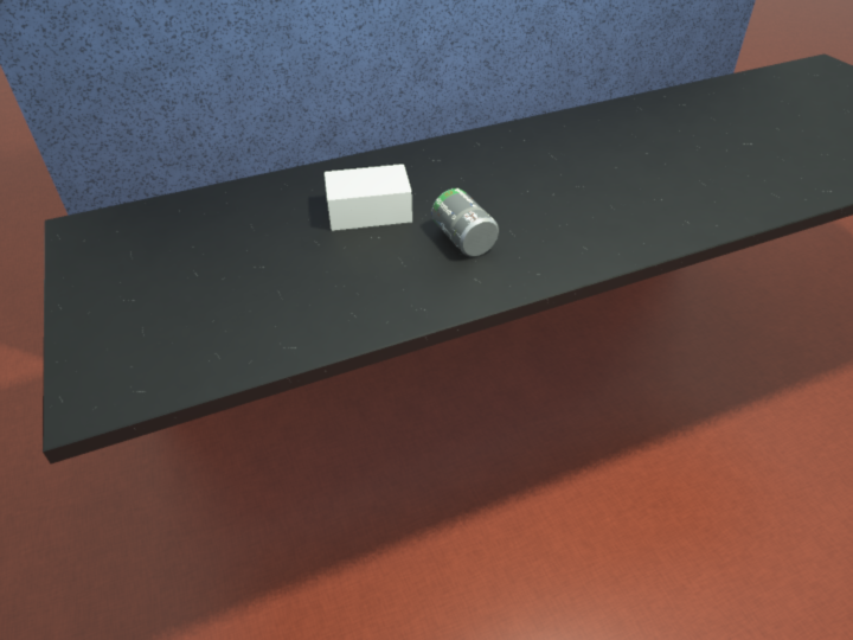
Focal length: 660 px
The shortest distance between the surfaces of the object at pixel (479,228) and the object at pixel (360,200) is 44 mm.
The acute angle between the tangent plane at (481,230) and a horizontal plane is 90°.
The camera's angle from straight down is 48°.
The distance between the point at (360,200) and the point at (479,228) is 221 mm.
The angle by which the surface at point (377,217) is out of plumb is 0°.
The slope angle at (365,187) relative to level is 0°.
